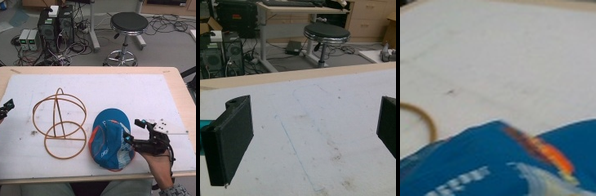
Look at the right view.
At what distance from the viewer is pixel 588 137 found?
263mm

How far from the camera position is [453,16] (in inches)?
23.59

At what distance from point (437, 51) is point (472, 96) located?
0.138m

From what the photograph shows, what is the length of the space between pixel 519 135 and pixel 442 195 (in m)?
0.066

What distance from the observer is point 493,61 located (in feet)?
1.425

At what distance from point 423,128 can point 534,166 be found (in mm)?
201

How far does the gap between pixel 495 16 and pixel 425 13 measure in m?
0.138

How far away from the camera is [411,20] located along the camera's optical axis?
61.1cm

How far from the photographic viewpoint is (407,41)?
536mm

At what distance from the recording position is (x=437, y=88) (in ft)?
1.303

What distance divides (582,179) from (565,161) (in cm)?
1.2

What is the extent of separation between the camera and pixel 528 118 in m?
0.328

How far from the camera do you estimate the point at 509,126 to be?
190 mm

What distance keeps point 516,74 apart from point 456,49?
0.112 meters

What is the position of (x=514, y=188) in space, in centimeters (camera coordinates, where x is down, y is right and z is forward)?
(3.2, 0.6, 13.4)

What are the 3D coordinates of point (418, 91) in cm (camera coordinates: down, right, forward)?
(-0.6, -8.4, 39.5)

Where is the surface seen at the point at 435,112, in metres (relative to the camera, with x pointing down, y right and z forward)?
(0.014, -0.059, 0.356)

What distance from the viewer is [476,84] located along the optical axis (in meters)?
0.393
